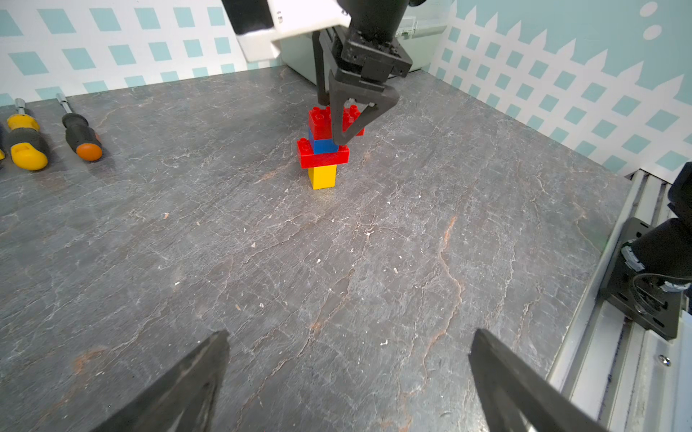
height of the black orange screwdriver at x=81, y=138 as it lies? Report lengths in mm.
Its top is 28 mm up.

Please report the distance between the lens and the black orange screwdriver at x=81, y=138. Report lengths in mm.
Estimated at 314 mm.

